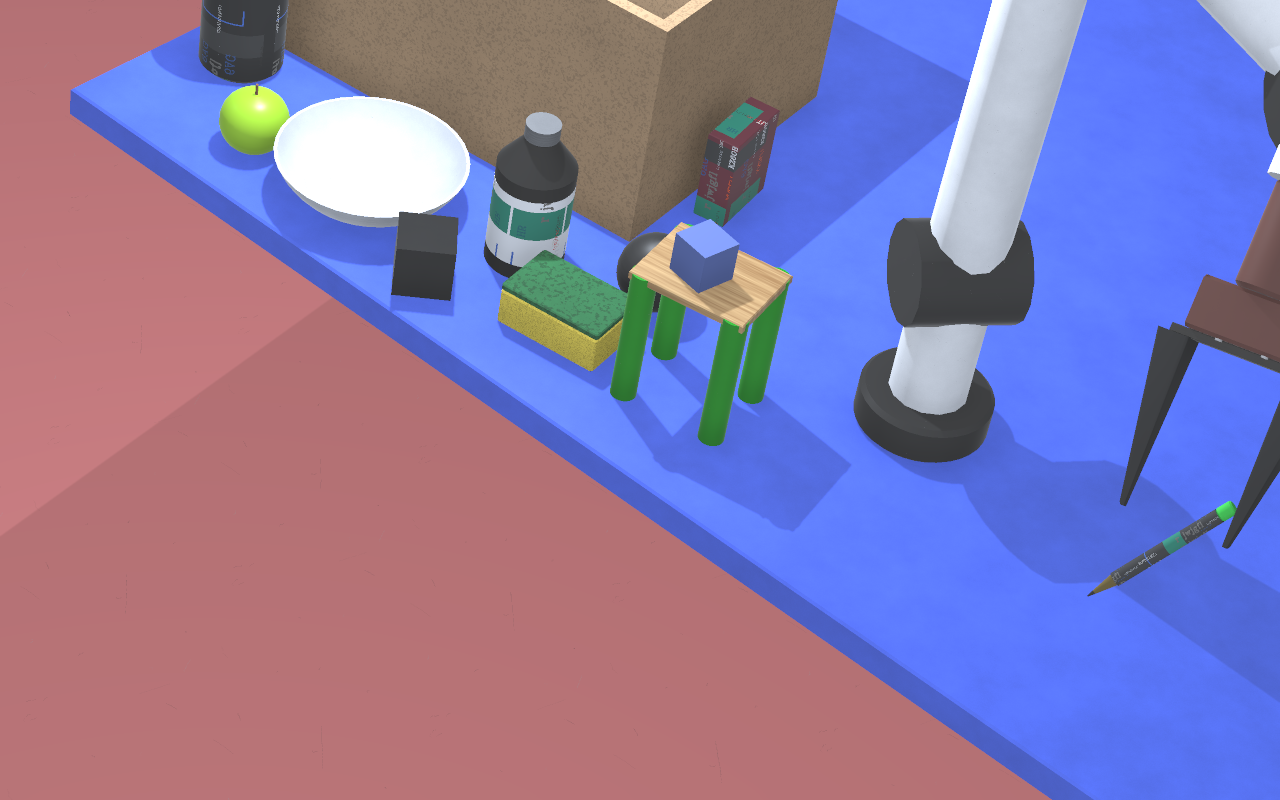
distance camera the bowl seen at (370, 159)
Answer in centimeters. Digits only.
273

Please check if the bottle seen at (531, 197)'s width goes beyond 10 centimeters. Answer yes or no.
No.

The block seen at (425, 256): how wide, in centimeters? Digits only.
5

